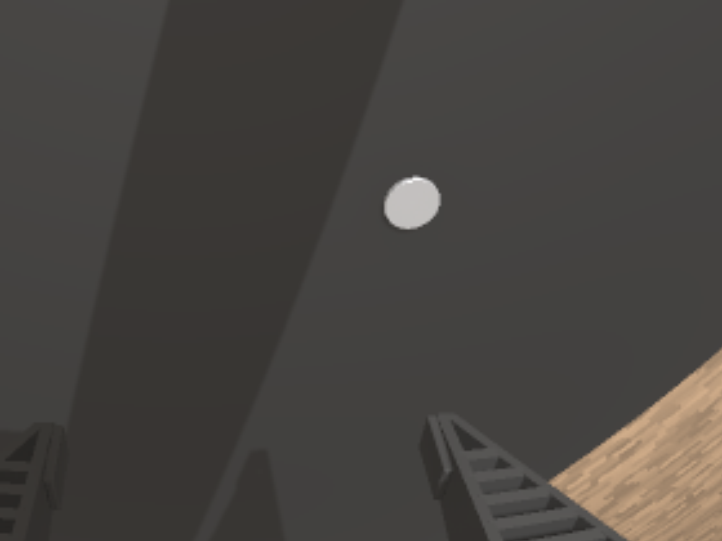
- Distance of the coin located at <411, 202> relative to pixel <45, 248> (centimeters)? Digits only.
= 11.9
- Tell me the distance from the viewpoint to the coin located at <411, 202>. (in centimeters) Digits only.
= 23.7
- If I'm looking through this camera, how far away is pixel <186, 3> (centimeters)? Digits only.
= 18.5
- Straight-line distance, pixel <238, 485> to pixel <261, 60> (centimeters)? Digits only.
= 19.2
- the camera and pixel <295, 197> less than 40 cm apart? Yes or no?
= Yes.
- Depth reading at pixel <45, 248> (centimeters)? Digits only.
= 22.1
- Quick one: depth of pixel <297, 83> (centimeters)? Digits only.
= 20.7
